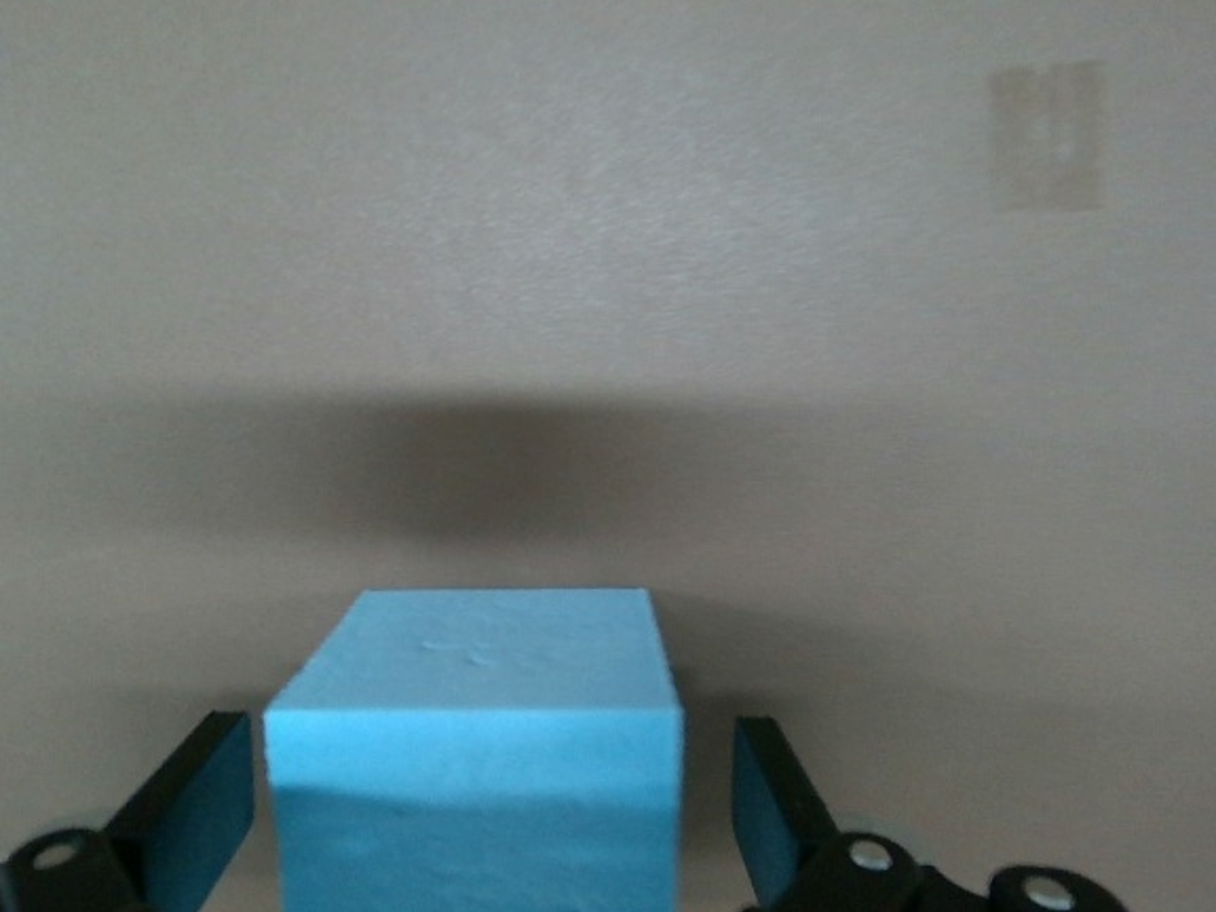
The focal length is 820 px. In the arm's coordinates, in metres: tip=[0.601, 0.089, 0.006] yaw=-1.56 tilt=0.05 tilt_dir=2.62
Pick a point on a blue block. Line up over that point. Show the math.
Blue block: pixel (478, 742)
Spot straight below the gripper: (495, 732)
Offset right in the image ≈ 0.002 m
Offset up in the image ≈ 0.023 m
Image right, in the arm's axes = (cos(yaw), sin(yaw)) = (cos(-1.56), sin(-1.56)) = (0.011, -1.000)
Image up, in the arm's axes = (-sin(yaw), cos(yaw)) = (1.000, 0.011)
Move = offset right × image right + offset up × image up = 0.002 × (0.011, -1.000) + 0.023 × (1.000, 0.011) = (0.023, -0.002) m
Target = tip + move = (0.601, 0.089) + (0.023, -0.002) = (0.624, 0.087) m
Length of the move = √(0.023² + (-0.002)²) = 0.023 m
Already lined up (within 0.02 m)? 0.023 ≥ 0.02, so no
